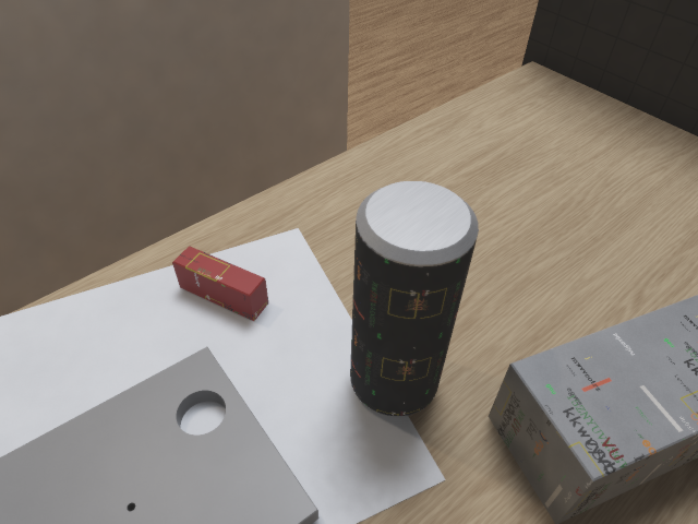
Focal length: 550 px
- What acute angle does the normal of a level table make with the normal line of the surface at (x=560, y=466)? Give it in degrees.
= 90
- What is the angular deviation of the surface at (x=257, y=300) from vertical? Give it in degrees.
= 0
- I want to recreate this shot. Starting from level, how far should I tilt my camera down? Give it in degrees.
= 47
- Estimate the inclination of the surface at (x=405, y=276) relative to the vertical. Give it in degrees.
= 0
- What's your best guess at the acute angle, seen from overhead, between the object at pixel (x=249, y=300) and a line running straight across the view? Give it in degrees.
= 28
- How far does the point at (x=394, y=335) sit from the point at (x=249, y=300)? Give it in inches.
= 4.8
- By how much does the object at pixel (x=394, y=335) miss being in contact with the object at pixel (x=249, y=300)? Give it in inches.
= 2.8
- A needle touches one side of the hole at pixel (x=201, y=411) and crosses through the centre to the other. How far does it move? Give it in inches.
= 1.1
